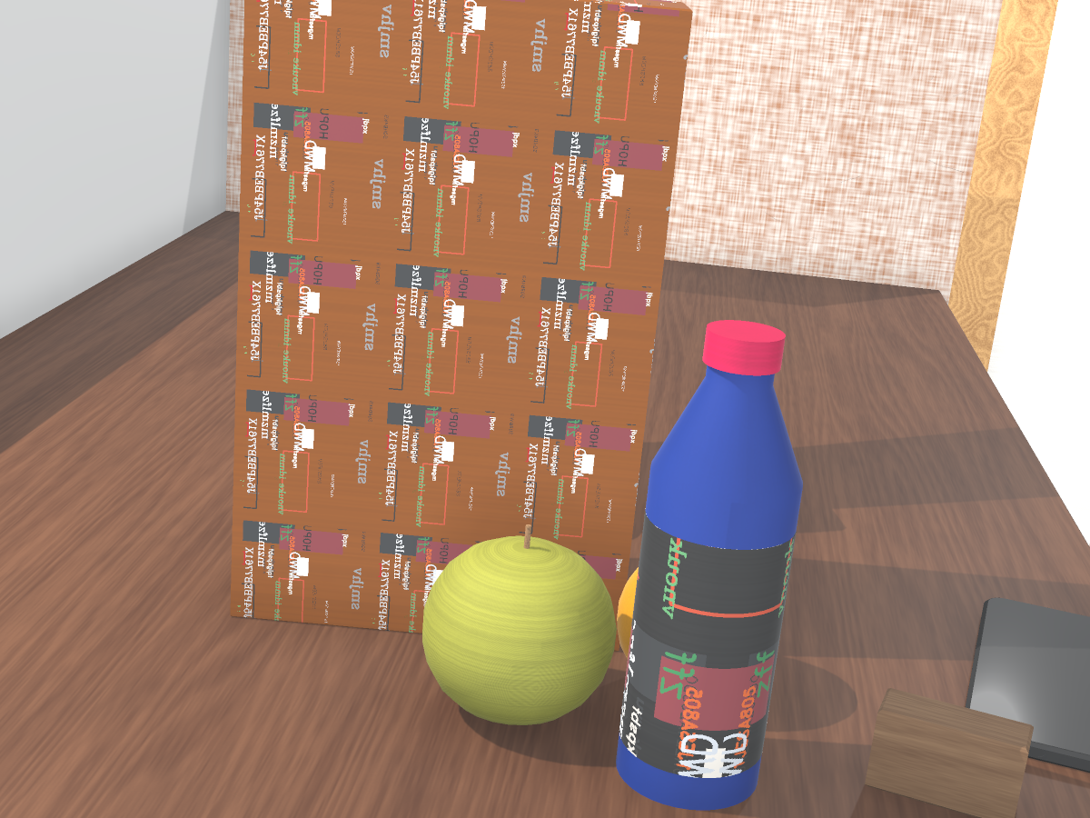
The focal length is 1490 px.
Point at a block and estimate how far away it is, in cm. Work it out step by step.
Pixel: (948, 755)
Edge pixels: (873, 736), (1022, 776)
Apparent size = √((1022 - 873)² + (776 - 736)²) = 154 px
Physical size ≈ 6.0 cm
Distance = focal length × physical size / apparent size = 1490 × 6.0 / 154 = 58.1 cm
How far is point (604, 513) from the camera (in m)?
0.698
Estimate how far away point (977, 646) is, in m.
0.744
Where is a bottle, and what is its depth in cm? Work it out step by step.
Pixel: (712, 582)
Edge pixels: (639, 555), (789, 574)
Apparent size = √((789 - 639)² + (574 - 555)²) = 151 px
Physical size ≈ 5.8 cm
Distance = focal length × physical size / apparent size = 1490 × 5.8 / 151 = 57.2 cm
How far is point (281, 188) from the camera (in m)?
0.653
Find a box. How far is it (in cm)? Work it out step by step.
Pixel: (444, 290)
Edge pixels: (237, 309), (656, 319)
Apparent size = √((656 - 237)² + (319 - 309)²) = 419 px
Physical size ≈ 18.9 cm
Distance = focal length × physical size / apparent size = 1490 × 18.9 / 419 = 67.2 cm
